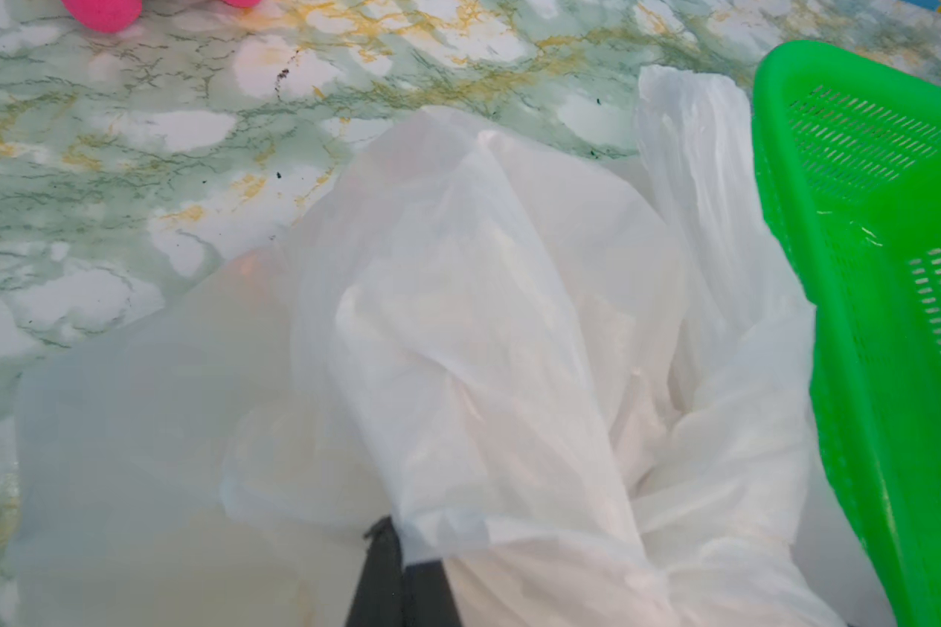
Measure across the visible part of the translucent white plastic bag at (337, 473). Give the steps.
Real size: about 25.8 cm
Edges: (16, 540), (808, 375)
Size in the image = sqrt((808 - 16)^2 + (540 - 375)^2) = 809 px
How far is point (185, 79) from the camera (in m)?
0.269
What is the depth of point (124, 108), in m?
0.254
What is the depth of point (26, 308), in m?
0.212
